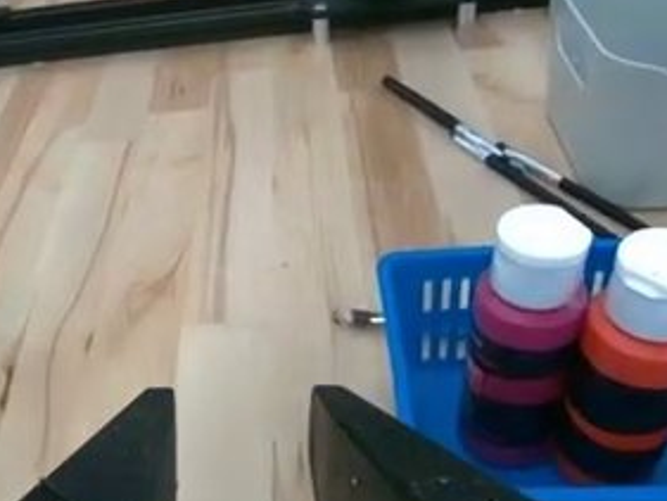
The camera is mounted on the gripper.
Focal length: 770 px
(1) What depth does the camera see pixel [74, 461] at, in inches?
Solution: 3.0
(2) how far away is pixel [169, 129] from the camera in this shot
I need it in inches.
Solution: 20.2
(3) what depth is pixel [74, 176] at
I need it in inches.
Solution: 18.6
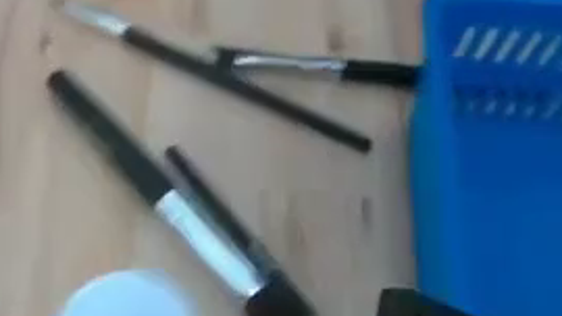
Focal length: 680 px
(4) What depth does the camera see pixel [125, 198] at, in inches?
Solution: 9.4
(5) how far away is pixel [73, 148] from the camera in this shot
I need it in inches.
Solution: 9.6
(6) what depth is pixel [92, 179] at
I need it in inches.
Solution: 9.4
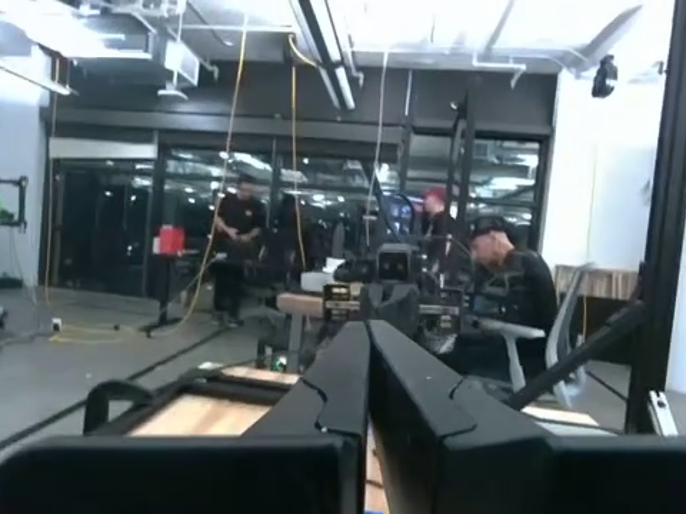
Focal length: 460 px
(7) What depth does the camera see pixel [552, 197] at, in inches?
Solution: 170.2
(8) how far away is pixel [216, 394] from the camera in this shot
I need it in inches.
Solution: 30.7
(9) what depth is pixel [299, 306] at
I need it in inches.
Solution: 78.4
